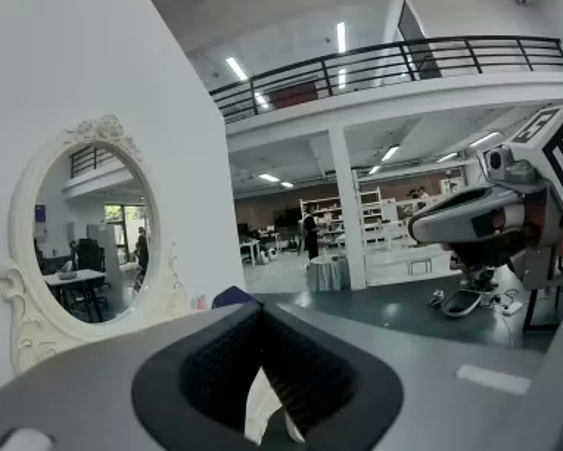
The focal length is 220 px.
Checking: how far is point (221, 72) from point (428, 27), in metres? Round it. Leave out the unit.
4.48
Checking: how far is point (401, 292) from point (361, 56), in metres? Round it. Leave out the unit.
3.79
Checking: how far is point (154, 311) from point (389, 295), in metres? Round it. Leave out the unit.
2.90
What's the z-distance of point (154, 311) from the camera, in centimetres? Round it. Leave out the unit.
71
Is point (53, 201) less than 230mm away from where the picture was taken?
no
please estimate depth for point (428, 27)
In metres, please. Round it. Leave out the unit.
2.75
